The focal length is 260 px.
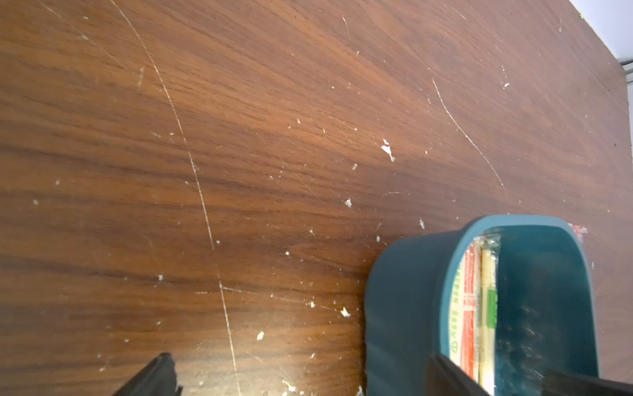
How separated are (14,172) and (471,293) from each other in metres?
0.273

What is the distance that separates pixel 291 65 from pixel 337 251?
0.113m

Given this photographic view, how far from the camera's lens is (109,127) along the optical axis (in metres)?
0.112

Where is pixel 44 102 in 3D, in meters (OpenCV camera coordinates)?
(-0.113, -0.037, 0.102)

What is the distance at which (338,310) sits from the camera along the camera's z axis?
0.536 feet

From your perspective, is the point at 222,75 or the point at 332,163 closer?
the point at 222,75

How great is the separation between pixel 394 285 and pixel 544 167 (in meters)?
0.310

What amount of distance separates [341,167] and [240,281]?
9.2 centimetres

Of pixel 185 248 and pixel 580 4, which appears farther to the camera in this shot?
pixel 580 4

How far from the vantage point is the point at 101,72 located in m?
0.113

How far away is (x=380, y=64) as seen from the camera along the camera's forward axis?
20.7 cm

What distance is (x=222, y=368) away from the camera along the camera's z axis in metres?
0.125

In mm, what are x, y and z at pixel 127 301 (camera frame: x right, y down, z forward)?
(-83, 43, 108)

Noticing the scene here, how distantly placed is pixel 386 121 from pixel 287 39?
0.089 meters

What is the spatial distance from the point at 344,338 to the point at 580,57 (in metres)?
0.552

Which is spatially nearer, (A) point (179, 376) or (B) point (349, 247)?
(A) point (179, 376)

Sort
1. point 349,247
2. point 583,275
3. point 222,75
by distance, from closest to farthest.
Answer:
point 222,75, point 349,247, point 583,275

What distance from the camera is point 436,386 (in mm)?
85

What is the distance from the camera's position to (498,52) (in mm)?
306

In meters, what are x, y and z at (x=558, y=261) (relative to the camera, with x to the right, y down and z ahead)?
(0.179, 0.044, 0.206)

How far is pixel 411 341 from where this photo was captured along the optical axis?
0.424ft

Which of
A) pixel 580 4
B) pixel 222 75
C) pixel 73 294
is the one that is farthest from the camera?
pixel 580 4

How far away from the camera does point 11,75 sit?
9.8cm
